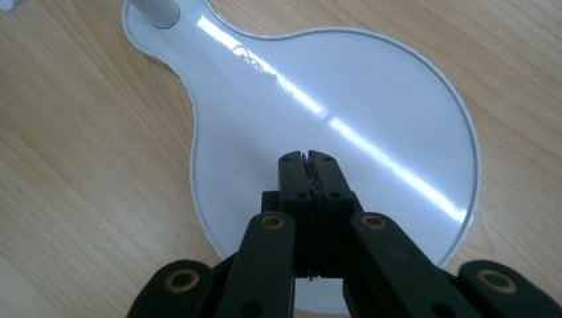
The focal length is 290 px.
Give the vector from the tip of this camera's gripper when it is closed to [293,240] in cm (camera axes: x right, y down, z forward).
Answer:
(-0.6, 1.2, -4.7)

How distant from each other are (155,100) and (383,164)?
15.5cm

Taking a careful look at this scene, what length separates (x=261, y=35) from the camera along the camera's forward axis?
0.588 ft

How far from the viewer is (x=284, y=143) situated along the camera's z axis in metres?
0.178

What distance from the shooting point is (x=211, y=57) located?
0.599ft

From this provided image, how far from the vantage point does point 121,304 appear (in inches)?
7.79

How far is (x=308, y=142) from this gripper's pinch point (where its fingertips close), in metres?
0.066

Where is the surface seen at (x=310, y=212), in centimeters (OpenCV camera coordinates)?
(0.9, 1.5, 8.3)

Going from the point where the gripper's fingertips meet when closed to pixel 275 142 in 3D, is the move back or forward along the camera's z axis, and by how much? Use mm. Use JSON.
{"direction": "forward", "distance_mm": 66}

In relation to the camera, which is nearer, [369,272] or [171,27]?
[369,272]

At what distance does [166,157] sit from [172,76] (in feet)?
0.181

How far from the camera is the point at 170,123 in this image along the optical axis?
0.195 metres

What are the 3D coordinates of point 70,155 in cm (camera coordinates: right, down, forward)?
(-15.0, -0.2, 20.5)

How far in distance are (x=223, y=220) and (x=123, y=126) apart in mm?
98

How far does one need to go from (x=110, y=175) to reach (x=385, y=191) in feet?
0.600

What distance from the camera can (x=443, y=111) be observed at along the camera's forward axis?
16.5 centimetres

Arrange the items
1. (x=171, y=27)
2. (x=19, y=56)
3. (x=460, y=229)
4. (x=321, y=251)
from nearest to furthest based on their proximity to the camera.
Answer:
1. (x=321, y=251)
2. (x=460, y=229)
3. (x=171, y=27)
4. (x=19, y=56)

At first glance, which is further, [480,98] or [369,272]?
[480,98]

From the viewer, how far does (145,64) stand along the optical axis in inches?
7.81

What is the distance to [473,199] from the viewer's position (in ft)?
0.526

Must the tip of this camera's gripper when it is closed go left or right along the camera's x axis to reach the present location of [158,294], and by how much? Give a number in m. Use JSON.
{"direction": "left", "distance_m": 0.030}

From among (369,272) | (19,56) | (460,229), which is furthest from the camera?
(19,56)

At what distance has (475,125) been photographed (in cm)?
17.2

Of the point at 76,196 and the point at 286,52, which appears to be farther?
the point at 76,196

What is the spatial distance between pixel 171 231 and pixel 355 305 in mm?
155

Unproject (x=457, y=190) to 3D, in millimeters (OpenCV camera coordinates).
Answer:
(101, 18, 163)

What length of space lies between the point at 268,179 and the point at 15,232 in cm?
19.3
